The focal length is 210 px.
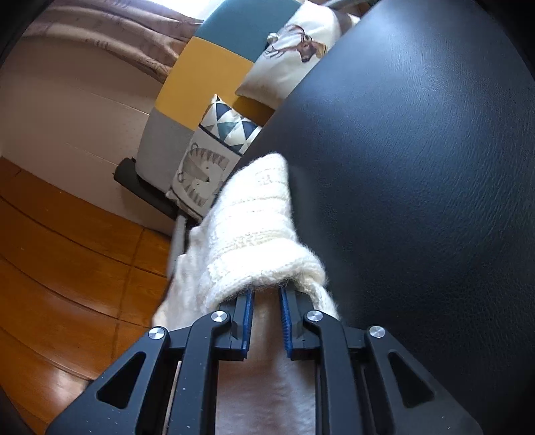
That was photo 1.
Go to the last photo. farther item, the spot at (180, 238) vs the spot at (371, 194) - the spot at (180, 238)
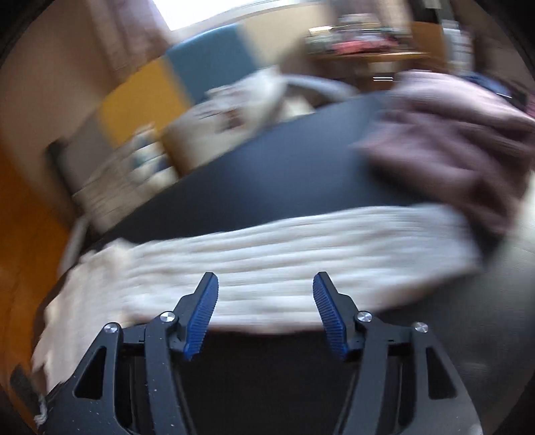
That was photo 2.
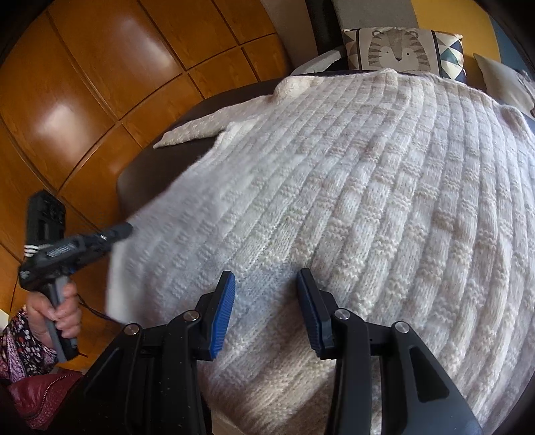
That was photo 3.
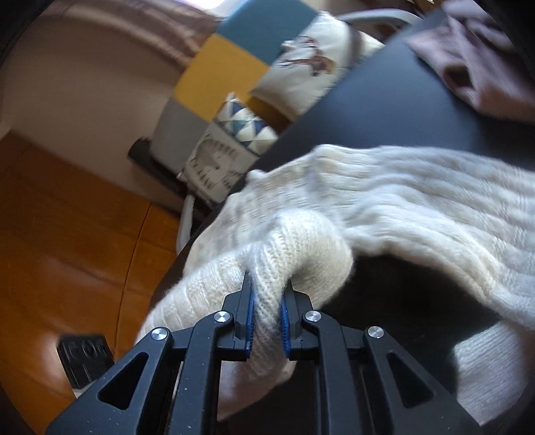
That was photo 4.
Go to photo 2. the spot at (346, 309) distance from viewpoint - 8.0 cm
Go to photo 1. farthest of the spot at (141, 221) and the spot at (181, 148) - the spot at (141, 221)
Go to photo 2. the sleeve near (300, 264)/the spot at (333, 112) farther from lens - the spot at (333, 112)
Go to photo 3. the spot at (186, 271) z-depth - 15.4 cm
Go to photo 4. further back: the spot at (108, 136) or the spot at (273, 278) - the spot at (108, 136)
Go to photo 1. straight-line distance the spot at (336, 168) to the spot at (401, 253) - 8.8 cm
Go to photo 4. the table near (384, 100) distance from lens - 19.5 cm
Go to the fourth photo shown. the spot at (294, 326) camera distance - 7.6 cm
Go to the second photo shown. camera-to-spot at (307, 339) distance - 13.1 cm
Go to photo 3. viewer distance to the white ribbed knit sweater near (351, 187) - 13.6 cm
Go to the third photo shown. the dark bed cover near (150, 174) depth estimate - 42.2 cm
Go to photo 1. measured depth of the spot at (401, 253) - 8.7 cm
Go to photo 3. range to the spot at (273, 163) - 19.5 cm
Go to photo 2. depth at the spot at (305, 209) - 21.6 cm
